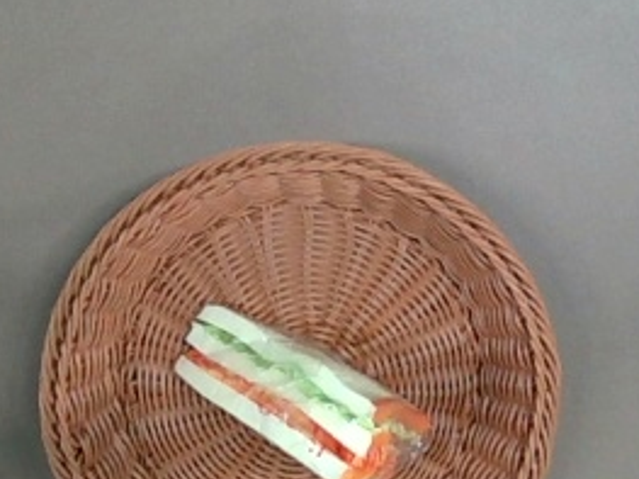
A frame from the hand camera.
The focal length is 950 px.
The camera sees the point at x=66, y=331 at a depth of 518 mm.
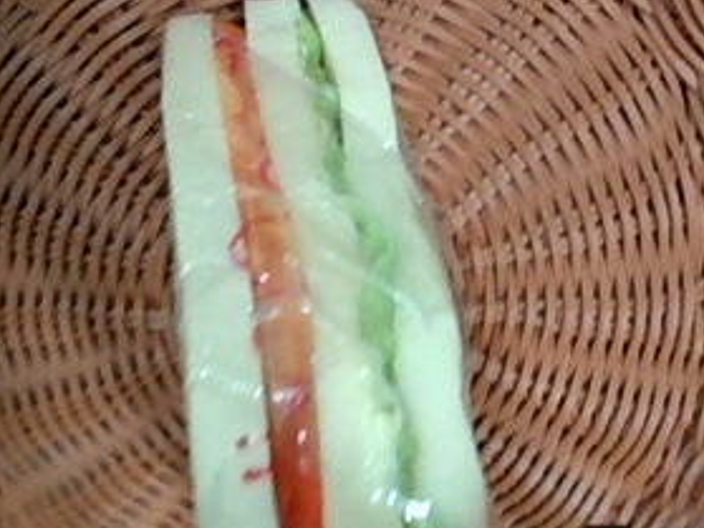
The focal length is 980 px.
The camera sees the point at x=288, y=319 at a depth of 171 mm.
